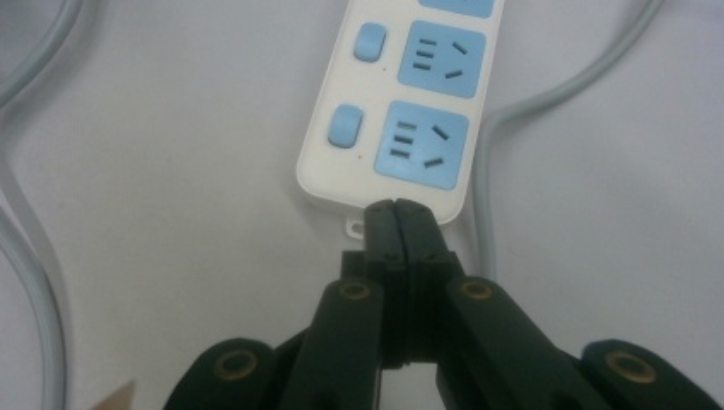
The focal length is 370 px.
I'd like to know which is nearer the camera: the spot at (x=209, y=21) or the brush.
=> Not in frame.
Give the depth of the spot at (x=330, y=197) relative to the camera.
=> 15.1 centimeters.
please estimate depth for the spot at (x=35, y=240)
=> 17.9 centimeters.
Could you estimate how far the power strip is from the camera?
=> 15.9 centimeters.
